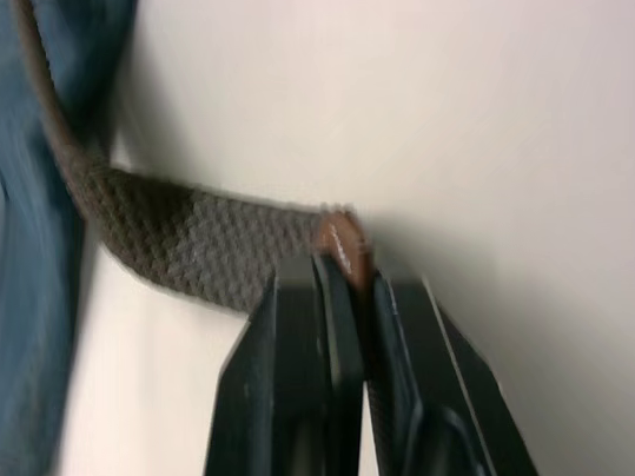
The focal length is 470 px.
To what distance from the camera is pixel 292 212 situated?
11.6 cm

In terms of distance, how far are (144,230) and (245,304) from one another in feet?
0.120

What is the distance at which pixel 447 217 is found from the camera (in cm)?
10.4

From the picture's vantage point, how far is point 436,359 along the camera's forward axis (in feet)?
0.210

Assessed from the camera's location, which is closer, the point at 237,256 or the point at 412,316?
the point at 412,316

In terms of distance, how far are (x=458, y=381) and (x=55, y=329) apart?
19.0cm

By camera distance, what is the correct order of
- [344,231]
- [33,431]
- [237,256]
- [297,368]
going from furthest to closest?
[33,431] > [237,256] > [344,231] > [297,368]

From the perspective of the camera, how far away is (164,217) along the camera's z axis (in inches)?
5.09

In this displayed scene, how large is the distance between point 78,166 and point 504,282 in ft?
0.390

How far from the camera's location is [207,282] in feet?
0.407

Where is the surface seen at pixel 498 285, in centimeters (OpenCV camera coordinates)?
(3.8, 1.0, 9.7)

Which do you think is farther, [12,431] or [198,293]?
[12,431]

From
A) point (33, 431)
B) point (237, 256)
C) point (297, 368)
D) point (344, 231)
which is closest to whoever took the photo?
point (297, 368)

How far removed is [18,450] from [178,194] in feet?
0.594

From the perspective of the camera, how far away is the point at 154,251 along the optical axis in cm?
12.9

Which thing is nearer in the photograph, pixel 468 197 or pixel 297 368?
pixel 297 368

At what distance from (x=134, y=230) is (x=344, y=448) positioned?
9.0 cm

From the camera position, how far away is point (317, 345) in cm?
6.4

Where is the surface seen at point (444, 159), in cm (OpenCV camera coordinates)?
(2.8, -1.7, 10.3)

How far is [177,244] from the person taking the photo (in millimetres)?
127

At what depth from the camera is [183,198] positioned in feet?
0.423

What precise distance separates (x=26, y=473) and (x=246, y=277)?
0.197 metres

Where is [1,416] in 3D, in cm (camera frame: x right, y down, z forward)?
(-15.5, 8.7, 22.3)
